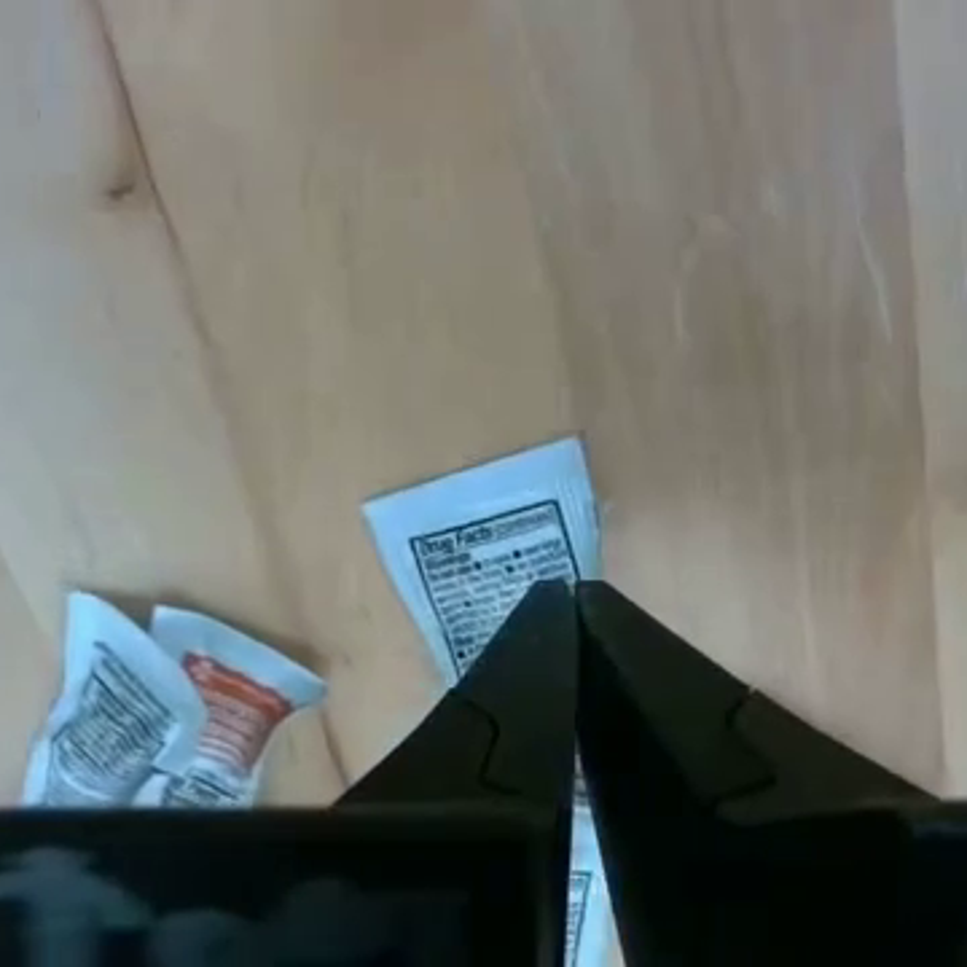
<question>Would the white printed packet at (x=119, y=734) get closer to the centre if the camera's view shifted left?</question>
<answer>yes</answer>
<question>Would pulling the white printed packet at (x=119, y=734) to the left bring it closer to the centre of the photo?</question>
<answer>no</answer>
